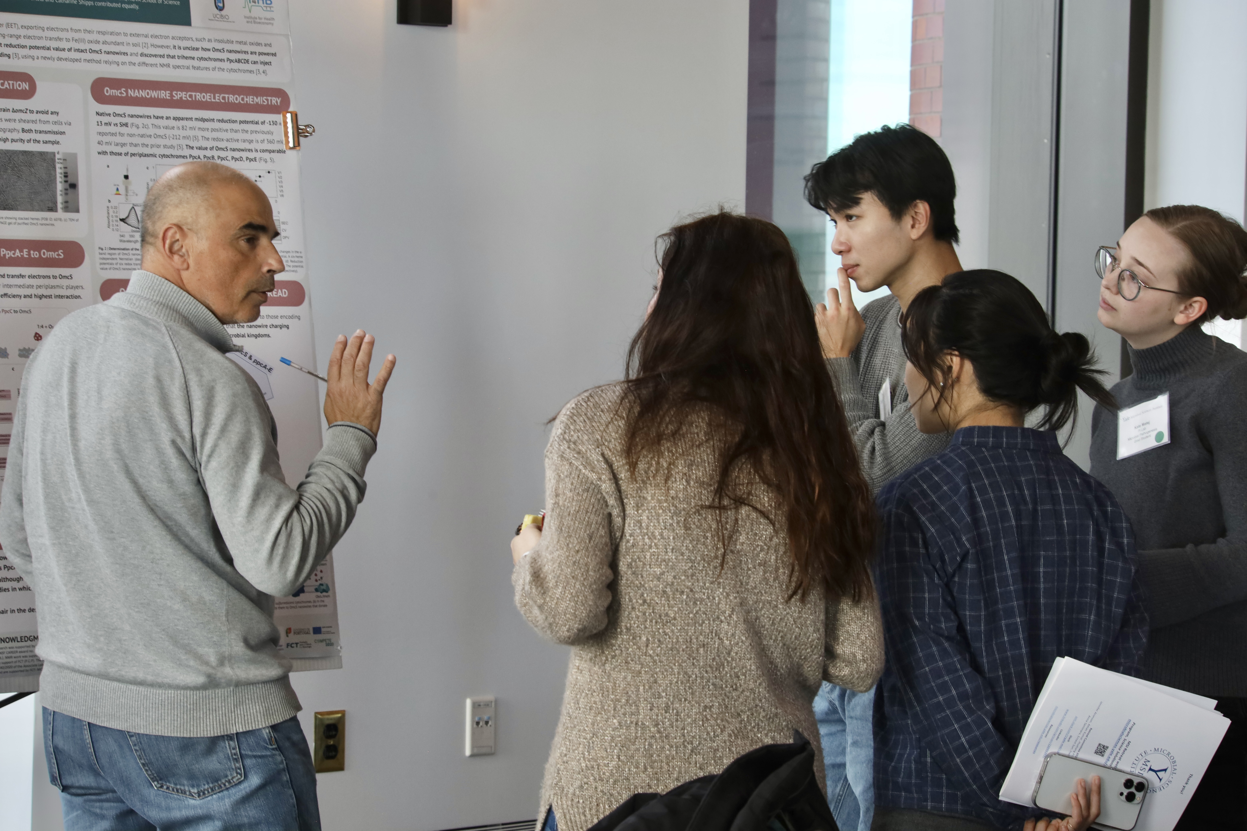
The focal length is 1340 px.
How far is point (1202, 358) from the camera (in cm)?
194.1
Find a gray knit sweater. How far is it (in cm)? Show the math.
Position in the image: (864, 389)
Edges: (867, 304), (892, 476)
Apparent span = sqrt((892 - 867)**2 + (476 - 304)**2) = 174 px
Real span ~ 25.1 cm
Distance = focal length * real span / apparent span = 1340 * 25.1 / 174 = 193.3 cm
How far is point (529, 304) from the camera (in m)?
2.676
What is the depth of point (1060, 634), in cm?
163.7
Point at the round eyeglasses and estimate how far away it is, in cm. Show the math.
Position in the image: (1124, 274)
Edges: (1095, 255), (1183, 294)
Apparent span = sqrt((1183 - 1095)**2 + (294 - 255)**2) = 96 px
Real span ~ 14.3 cm
Distance = focal length * real span / apparent span = 1340 * 14.3 / 96 = 199.6 cm
